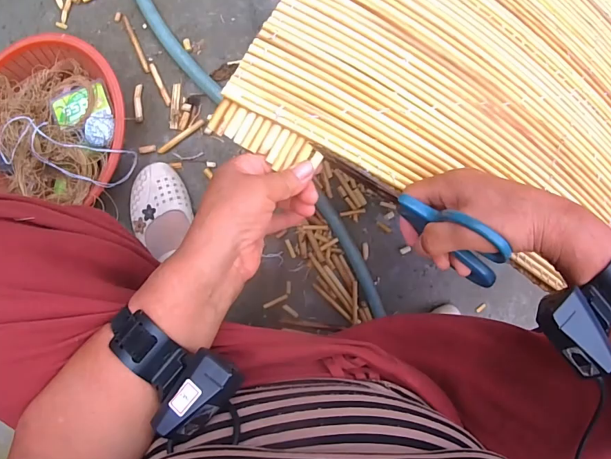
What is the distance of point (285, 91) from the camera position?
32.7cm

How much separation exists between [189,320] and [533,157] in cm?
33.3

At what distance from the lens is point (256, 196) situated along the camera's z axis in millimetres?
297

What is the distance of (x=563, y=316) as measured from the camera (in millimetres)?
229

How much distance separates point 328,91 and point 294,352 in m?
0.210

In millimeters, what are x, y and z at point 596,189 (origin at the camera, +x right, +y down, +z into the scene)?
(306, -46, 370)

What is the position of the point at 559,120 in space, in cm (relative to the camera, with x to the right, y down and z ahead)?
(25.1, -11.1, 35.8)

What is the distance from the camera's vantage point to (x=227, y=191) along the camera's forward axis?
0.295 metres

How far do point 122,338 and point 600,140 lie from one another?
1.574 ft

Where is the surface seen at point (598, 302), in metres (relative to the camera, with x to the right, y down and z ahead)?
(0.200, 0.046, 0.236)

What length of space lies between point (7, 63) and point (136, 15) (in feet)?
0.718

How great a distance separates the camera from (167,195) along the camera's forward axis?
0.572 m

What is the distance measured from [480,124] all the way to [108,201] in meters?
0.453

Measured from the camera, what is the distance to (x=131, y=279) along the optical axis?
0.334 meters

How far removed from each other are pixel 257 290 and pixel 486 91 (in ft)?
1.474

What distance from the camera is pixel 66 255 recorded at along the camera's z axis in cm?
28.0

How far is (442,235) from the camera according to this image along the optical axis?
0.930 feet

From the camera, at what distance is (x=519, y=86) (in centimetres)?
34.7
